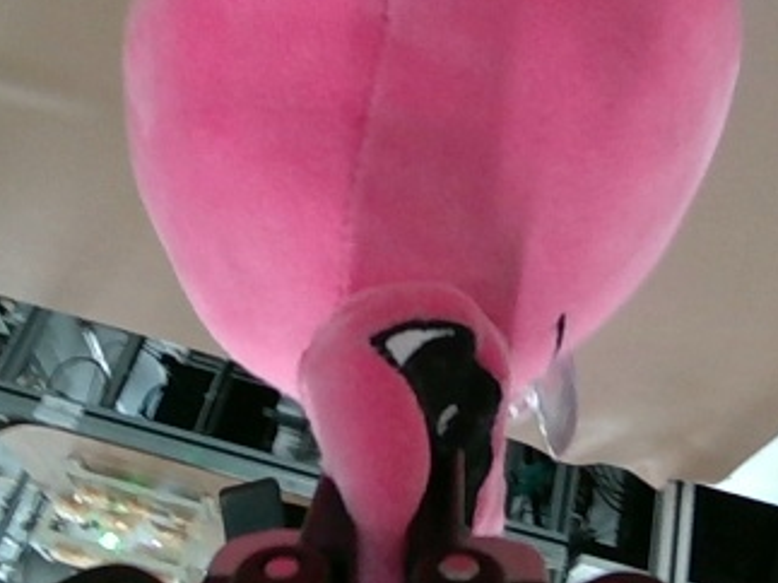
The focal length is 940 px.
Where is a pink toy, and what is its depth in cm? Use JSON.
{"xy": [432, 54], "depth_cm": 16.1}
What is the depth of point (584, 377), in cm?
111.0
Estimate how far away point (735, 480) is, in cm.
128.0
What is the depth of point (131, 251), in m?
1.11
